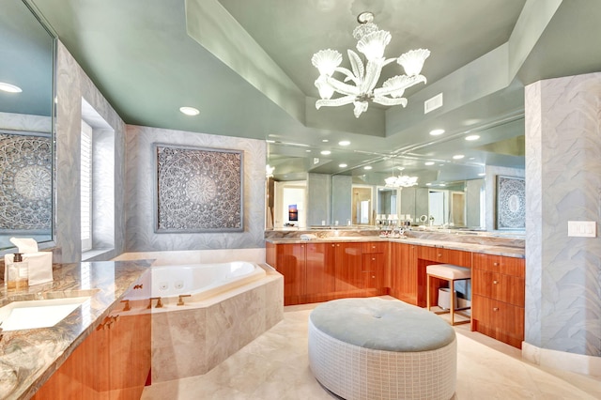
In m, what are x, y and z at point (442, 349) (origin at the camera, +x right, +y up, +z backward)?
(0.85, -0.89, -1.61)

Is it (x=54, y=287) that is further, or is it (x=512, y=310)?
(x=512, y=310)

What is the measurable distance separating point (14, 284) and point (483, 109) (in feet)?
11.8

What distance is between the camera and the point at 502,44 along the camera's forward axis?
226 centimetres

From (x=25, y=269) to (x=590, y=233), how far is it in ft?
11.4

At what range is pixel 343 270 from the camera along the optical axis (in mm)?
3643

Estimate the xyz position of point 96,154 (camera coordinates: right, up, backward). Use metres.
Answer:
(-2.10, 0.47, -2.76)

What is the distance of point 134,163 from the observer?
10.8 ft

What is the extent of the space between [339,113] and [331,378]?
2818 mm

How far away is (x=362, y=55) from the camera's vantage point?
2.54 meters

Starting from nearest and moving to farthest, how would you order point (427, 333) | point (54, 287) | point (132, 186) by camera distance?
point (54, 287), point (427, 333), point (132, 186)

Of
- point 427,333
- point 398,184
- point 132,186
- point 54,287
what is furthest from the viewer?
point 398,184

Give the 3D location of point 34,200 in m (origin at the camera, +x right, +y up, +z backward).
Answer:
(-1.44, 0.00, -1.46)

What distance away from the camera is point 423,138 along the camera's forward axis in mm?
3666

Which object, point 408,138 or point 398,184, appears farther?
point 398,184

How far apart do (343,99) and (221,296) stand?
1922 mm

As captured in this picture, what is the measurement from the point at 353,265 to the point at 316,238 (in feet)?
2.06

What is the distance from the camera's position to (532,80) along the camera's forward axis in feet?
7.12

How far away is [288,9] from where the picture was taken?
1928mm

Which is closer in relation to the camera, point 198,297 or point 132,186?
point 198,297

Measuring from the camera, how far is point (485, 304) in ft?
8.50

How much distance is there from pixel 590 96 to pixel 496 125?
0.89 metres

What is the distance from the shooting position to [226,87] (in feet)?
7.36
